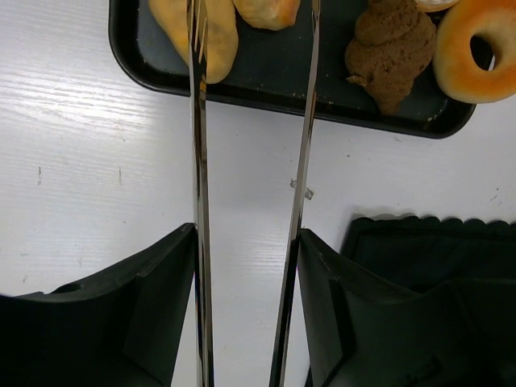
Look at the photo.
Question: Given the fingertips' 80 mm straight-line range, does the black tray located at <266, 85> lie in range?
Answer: no

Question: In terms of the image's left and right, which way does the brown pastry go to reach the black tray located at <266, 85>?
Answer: left

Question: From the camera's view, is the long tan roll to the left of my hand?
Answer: yes

